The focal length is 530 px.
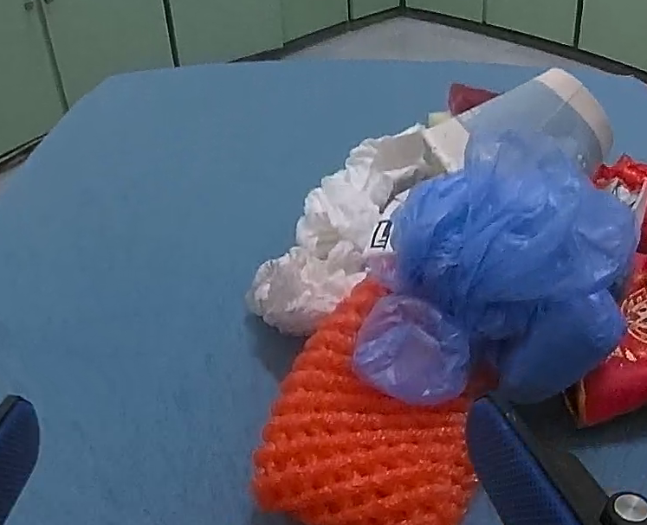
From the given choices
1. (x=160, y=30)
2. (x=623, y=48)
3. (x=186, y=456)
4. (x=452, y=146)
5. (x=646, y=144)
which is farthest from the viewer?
(x=623, y=48)

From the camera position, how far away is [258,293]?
0.719ft

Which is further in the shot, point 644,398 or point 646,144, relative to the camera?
point 646,144

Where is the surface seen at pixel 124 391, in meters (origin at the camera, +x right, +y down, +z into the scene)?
(-0.082, 0.055, 0.207)

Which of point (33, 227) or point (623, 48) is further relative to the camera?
point (623, 48)

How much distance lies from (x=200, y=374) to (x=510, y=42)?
2.36m

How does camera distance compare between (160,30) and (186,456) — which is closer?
(186,456)

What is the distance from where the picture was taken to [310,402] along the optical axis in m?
0.16

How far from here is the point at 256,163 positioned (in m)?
0.35

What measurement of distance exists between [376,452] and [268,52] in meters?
2.05

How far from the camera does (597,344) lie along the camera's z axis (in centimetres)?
15.4

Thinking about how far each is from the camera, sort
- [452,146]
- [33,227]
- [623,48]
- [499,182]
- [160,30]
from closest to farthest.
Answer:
[499,182], [452,146], [33,227], [160,30], [623,48]

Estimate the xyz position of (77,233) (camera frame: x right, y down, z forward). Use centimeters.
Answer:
(-14.7, -1.7, 29.3)

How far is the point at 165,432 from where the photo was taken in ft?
0.63

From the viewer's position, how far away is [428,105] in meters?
0.42

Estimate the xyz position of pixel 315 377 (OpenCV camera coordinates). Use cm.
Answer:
(-0.2, 3.6, 16.4)

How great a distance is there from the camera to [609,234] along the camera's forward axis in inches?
6.13

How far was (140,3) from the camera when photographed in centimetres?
146.6

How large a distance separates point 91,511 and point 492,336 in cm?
14.8

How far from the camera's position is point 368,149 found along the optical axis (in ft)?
0.86

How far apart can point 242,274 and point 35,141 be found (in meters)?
1.47

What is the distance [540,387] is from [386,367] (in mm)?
54

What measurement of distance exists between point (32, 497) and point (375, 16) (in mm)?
2553
